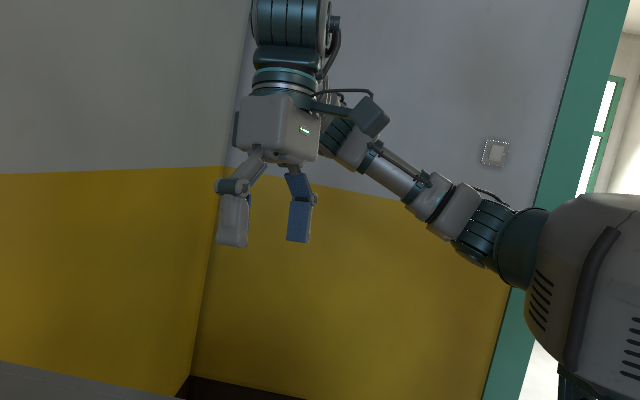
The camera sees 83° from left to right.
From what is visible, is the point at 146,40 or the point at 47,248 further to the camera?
the point at 146,40

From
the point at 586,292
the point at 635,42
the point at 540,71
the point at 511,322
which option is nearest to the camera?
the point at 586,292

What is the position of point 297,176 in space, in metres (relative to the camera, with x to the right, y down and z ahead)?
(-0.023, -0.024, 0.372)

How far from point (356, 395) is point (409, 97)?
1.170 m

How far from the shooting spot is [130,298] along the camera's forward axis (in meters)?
0.839

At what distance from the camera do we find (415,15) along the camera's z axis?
4.163 ft

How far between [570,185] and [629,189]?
7.241 feet

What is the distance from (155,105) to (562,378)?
87.3 centimetres

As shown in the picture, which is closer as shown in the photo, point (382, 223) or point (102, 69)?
point (102, 69)

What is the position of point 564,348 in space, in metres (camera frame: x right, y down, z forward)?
(0.268, 0.163, 0.394)

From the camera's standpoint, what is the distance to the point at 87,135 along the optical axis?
0.588m

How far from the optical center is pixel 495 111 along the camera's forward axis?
1293mm

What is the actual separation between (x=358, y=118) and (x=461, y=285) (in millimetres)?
1246

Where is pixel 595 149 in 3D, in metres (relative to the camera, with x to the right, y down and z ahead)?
(2.382, -0.437, 3.105)

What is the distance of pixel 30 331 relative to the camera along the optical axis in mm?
549

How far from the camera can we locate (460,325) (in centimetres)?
138.2

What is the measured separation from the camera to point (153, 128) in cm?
79.1

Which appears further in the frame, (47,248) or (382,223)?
(382,223)

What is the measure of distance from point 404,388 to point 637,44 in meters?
3.421

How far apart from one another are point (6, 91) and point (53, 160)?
12.0 centimetres

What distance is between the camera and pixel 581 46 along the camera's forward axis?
1.243m

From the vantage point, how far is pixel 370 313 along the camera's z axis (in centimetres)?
139.1

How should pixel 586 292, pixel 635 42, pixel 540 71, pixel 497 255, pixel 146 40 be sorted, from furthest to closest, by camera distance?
pixel 635 42 → pixel 540 71 → pixel 146 40 → pixel 497 255 → pixel 586 292
